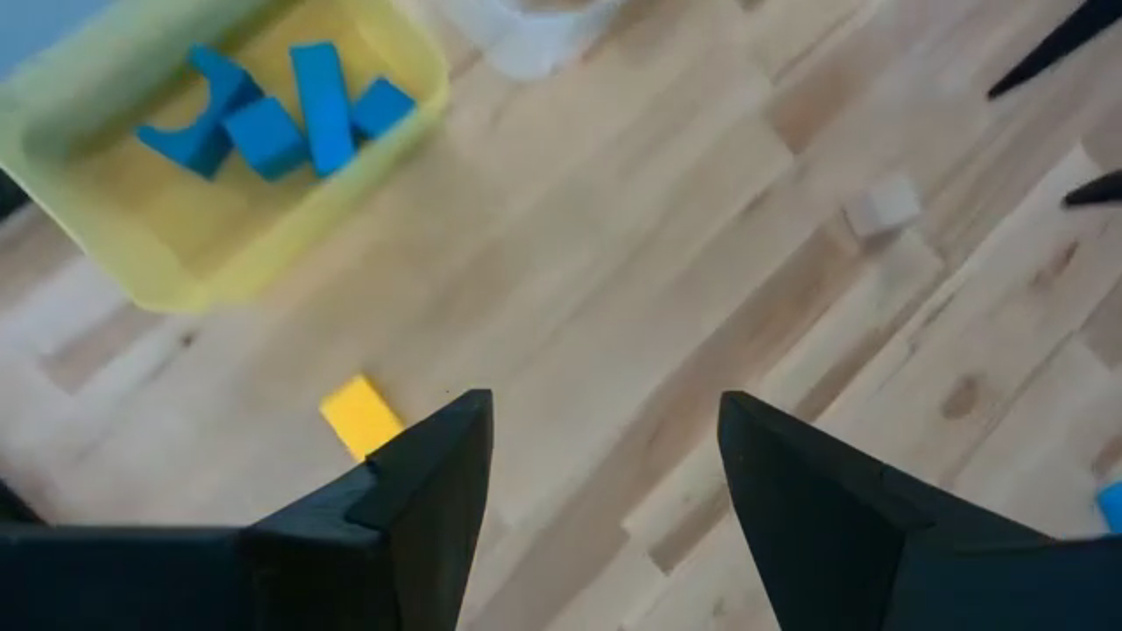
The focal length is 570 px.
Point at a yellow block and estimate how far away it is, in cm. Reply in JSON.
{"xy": [363, 421], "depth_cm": 31.4}
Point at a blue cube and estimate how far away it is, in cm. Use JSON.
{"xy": [263, 130], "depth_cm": 29.8}
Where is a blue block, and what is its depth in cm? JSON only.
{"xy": [197, 146], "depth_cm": 29.4}
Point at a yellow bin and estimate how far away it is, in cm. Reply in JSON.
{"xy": [193, 237], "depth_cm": 31.8}
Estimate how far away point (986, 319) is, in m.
0.384
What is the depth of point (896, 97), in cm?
38.5
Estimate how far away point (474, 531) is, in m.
0.091
